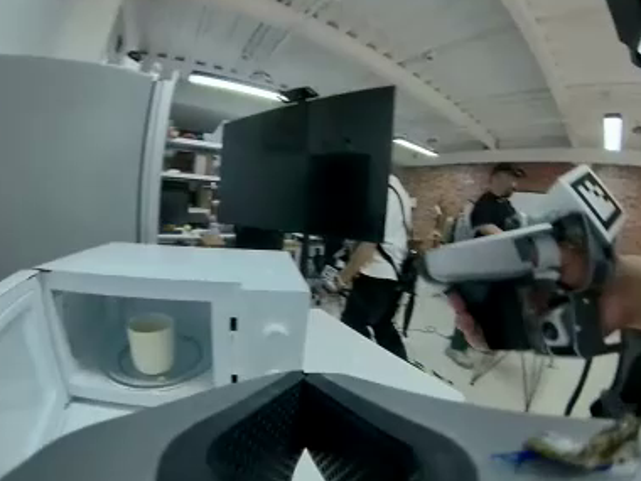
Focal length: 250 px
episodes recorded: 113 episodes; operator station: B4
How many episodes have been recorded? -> 113 episodes
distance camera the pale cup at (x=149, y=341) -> approximately 37.5 cm
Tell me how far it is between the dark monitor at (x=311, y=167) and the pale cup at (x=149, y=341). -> approximately 110.2 cm
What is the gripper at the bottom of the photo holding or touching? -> It does not appear to be holding anything.
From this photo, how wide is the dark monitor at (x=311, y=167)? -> approximately 72.3 cm
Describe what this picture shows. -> A wide-angle view of a workshop-like room with an open white microwave holding a pale cup, a large dark screen, and people in the background.
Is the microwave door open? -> Yes, the microwave door is open.
